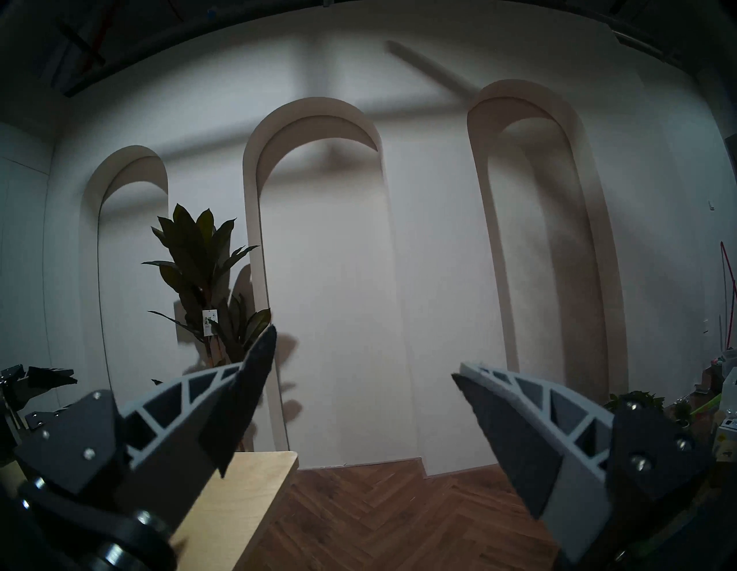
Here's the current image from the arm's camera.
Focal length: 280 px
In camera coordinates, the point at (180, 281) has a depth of 126 centimeters.
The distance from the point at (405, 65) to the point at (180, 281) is 174 centimeters.
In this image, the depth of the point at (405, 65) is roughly 154 centimeters.
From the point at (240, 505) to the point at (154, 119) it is 223 centimeters.
